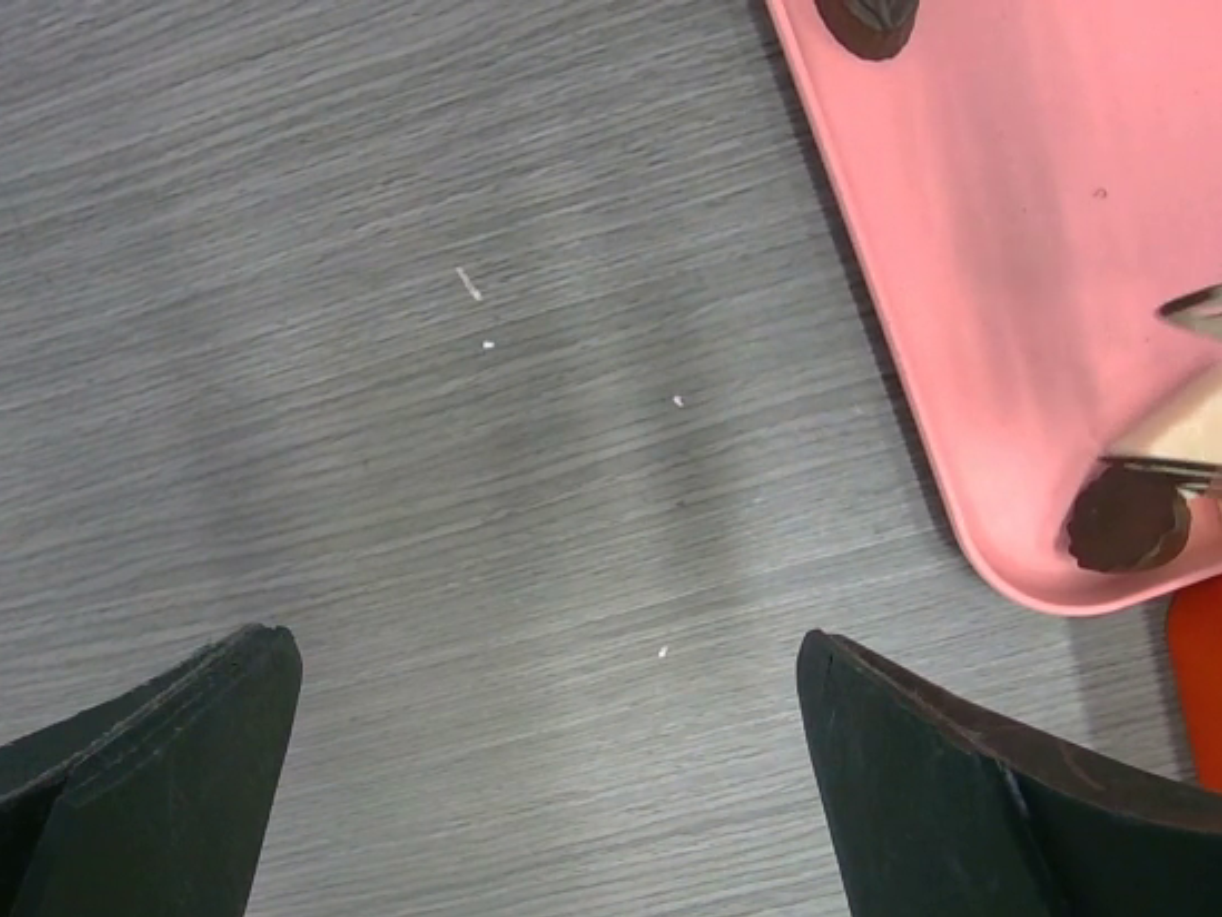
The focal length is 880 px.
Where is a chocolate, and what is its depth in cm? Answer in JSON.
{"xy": [1129, 521], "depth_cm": 22.5}
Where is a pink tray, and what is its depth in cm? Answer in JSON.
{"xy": [1056, 168], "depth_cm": 22.8}
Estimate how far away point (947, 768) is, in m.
0.095
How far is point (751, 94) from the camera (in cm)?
23.3
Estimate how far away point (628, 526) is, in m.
0.252
